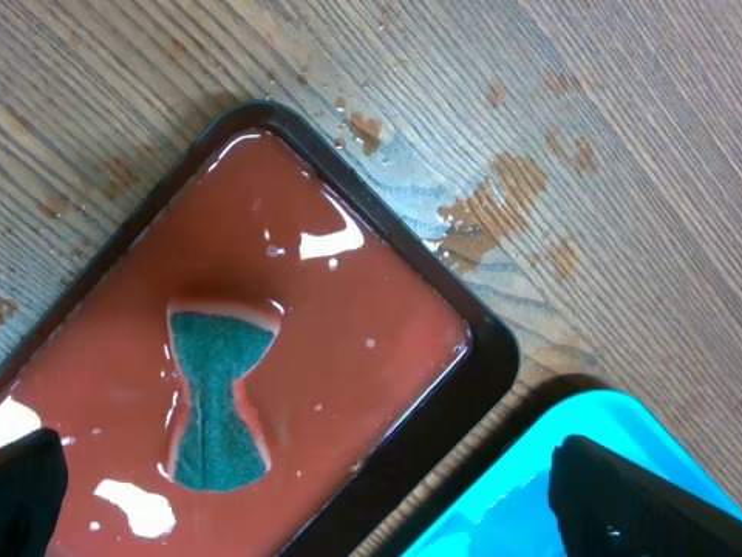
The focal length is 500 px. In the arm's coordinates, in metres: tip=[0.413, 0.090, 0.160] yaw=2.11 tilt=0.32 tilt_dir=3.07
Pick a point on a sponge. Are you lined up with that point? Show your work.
Sponge: pixel (223, 333)
Spot straight below the gripper: (246, 283)
Error right in the picture ≈ -0.013 m
Error up in the picture ≈ -0.016 m
Picture right, in the arm's axes = (cos(yaw), sin(yaw)) = (cos(2.11), sin(2.11)) = (-0.513, 0.858)
Picture up, in the arm's axes = (-sin(yaw), cos(yaw)) = (-0.858, -0.513)
Move = error right × picture right + error up × picture up = -0.013 × (-0.513, 0.858) + (-0.016) × (-0.858, -0.513) = (0.020, -0.003) m
Target = tip + move = (0.413, 0.090) + (0.020, -0.003) = (0.433, 0.087) m
Distance to move = √(0.020² + (-0.003)²) = 0.02022 m
Lined up (within 0.02 m)? 0.02022 ≥ 0.02, so no
